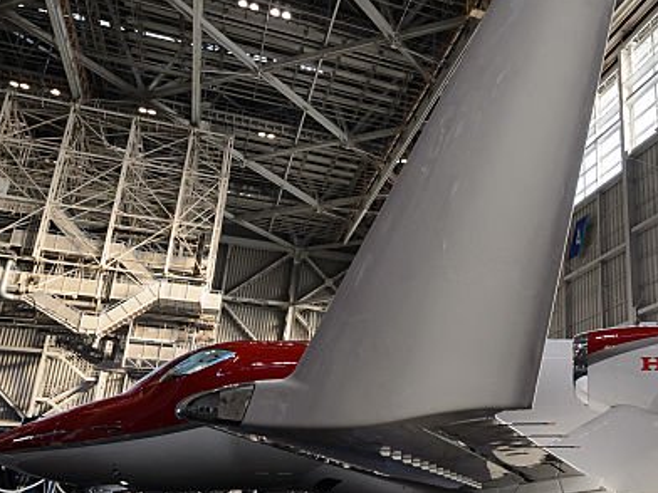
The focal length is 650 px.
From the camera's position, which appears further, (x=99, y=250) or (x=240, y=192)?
(x=240, y=192)

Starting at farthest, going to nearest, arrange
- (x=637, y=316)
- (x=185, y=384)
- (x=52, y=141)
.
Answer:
(x=52, y=141), (x=637, y=316), (x=185, y=384)

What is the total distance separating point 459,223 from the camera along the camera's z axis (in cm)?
174

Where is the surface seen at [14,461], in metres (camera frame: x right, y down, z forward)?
(-2.97, 2.24, 7.98)

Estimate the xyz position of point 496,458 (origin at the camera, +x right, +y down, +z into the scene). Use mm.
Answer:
(962, 1216, 3579)

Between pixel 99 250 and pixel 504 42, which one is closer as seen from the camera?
pixel 504 42

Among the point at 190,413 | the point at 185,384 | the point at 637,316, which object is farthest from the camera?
the point at 637,316

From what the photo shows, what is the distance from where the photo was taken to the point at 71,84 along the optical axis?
21.6 m

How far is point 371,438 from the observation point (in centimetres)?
264

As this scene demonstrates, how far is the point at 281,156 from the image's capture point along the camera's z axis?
24.2 metres

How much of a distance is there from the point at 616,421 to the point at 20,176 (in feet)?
65.5

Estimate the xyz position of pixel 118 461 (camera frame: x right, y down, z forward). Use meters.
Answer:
(-1.81, 2.07, 7.09)

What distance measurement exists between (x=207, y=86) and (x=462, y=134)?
20.3 metres

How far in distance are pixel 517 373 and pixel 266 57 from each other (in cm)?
2034

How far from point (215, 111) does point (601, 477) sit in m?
21.0

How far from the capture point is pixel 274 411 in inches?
84.9

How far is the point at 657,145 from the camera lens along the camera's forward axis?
1902 centimetres

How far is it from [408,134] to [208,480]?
15890 millimetres

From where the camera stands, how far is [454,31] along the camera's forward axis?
58.7 feet

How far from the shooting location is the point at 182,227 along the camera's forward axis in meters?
21.8

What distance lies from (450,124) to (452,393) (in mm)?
744

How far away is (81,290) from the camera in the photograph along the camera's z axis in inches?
794

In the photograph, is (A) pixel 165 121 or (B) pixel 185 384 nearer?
(B) pixel 185 384
